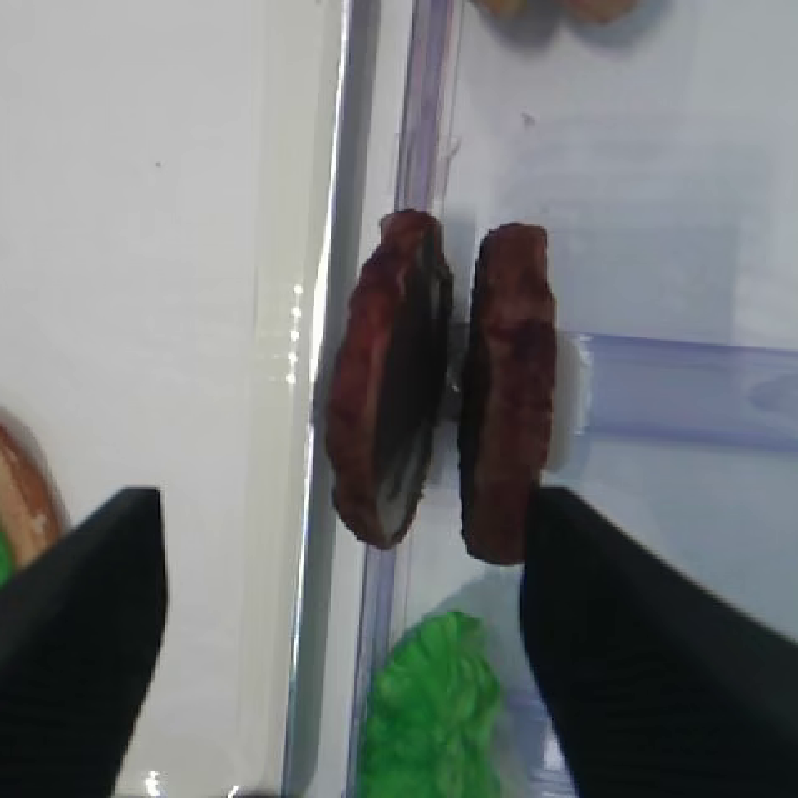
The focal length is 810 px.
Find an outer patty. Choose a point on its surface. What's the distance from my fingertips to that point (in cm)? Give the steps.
Where the fingertips would meet: at (342, 539), depth: about 12.2 cm
Outer patty: at (506, 391), depth: about 17.8 cm
Ahead = object depth - fingertip depth = 17.8 - 12.2 = 5.6 cm
Right of the fingertips: about 3.6 cm
Down from the fingertips: about -2.1 cm
Straight-line distance = sqrt(ahead^2 + right^2 + down^2) = sqrt(5.6^2 + 3.6^2 + (-2.1)^2) = 7.0 cm
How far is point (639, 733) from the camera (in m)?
0.081
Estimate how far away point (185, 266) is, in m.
0.277
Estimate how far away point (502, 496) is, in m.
0.185
